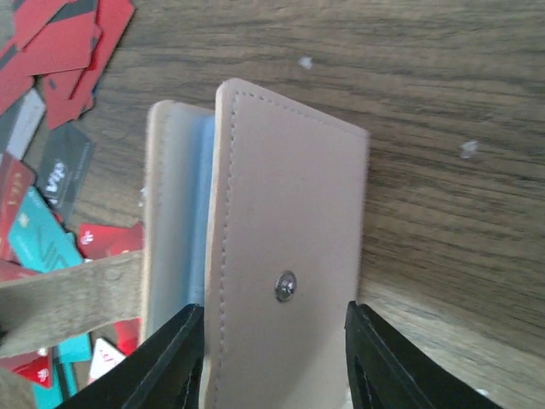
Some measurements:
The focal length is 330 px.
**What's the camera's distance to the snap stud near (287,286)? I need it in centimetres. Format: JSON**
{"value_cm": 9.6}

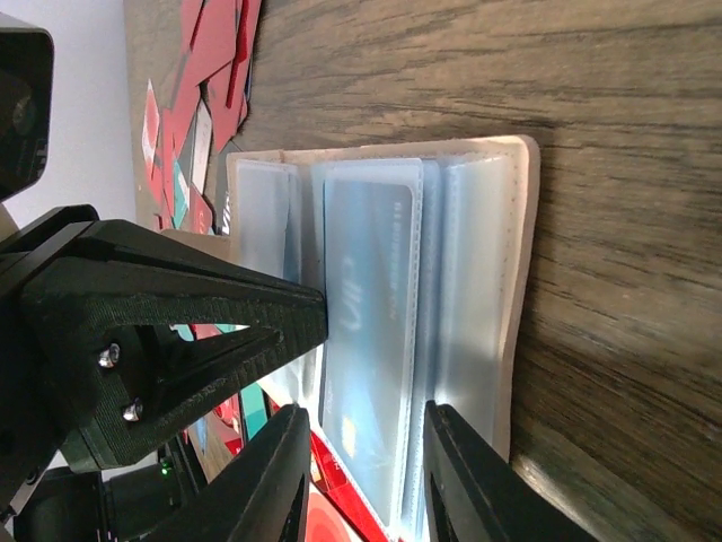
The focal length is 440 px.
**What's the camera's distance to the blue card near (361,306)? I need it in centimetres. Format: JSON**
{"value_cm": 12.0}

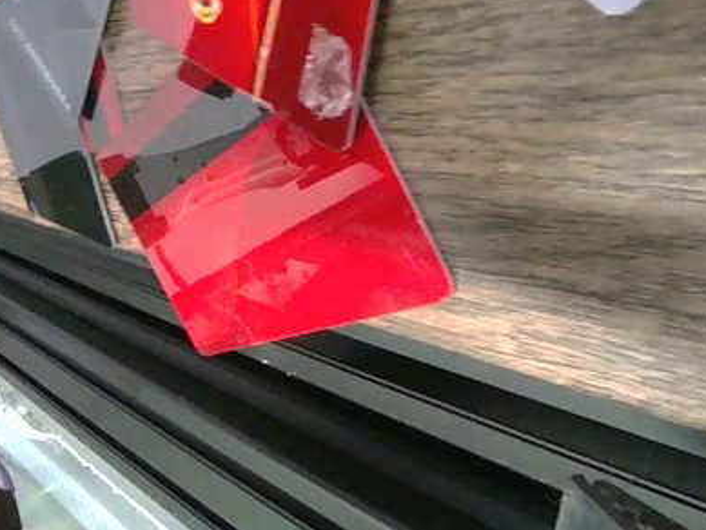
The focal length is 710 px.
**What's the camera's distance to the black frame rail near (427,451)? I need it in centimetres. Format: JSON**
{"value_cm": 15.4}

